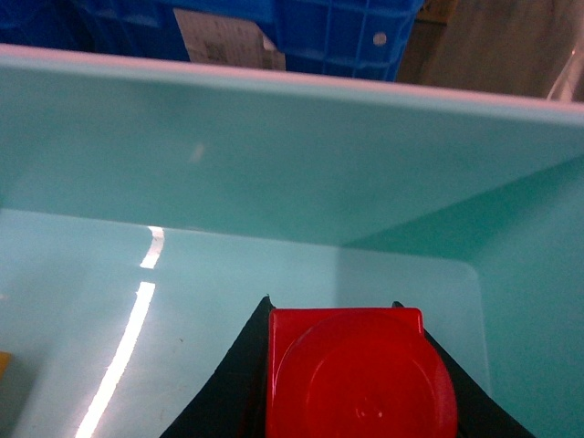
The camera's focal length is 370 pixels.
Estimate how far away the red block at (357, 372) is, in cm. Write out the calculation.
True size ≈ 3.2 cm
Edge pixels: (267, 372), (448, 372)
Size in pixels = 448 - 267 = 181 px
Depth = focal length × true size / size in pixels = 370 × 3.2 / 181 = 6.5 cm
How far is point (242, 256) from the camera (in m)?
0.189
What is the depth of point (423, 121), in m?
0.108
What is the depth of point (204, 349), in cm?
17.0
